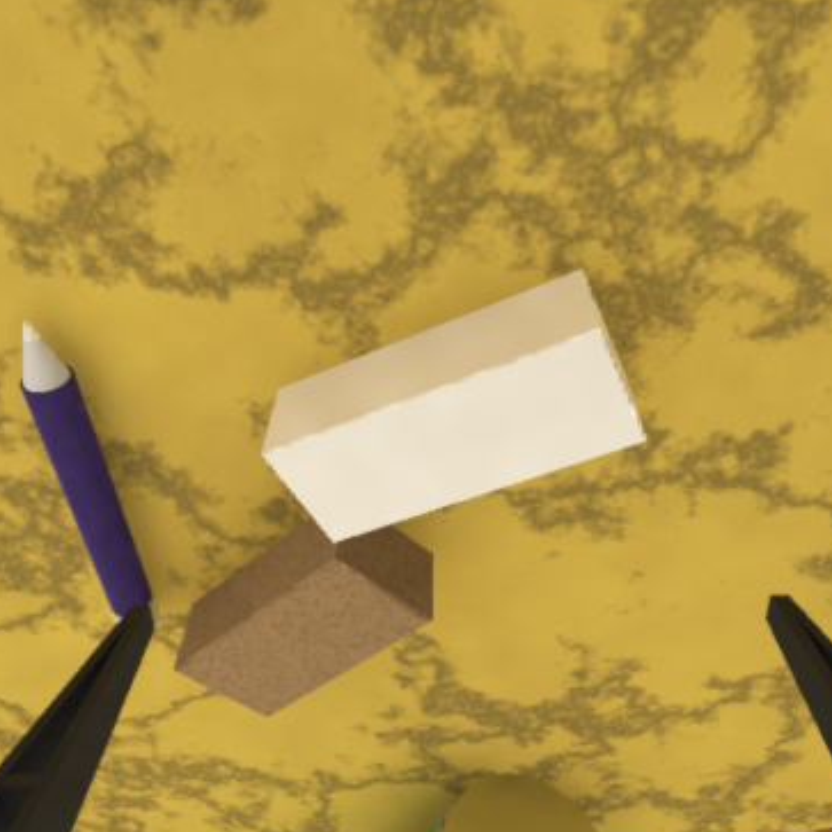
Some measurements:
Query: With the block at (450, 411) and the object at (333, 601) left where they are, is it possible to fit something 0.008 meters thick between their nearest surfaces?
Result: No
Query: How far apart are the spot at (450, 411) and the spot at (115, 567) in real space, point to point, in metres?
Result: ~0.104 meters
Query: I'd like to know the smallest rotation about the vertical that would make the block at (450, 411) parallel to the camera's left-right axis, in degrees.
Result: ~26°
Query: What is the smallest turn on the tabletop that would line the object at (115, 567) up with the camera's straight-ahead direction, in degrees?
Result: ~3°
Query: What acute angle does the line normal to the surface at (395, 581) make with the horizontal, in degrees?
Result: ~1°
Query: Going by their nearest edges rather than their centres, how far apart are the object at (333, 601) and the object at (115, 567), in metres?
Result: ~0.009 meters
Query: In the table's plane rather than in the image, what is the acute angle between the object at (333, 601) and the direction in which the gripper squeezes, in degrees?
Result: ~42°
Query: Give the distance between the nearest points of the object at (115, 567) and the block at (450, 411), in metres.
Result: ~0.043 meters
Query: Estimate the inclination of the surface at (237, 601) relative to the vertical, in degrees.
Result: ~0°
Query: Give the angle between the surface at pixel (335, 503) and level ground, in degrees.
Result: ~0°
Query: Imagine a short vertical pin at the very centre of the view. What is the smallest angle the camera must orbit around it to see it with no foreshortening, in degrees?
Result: ~50°
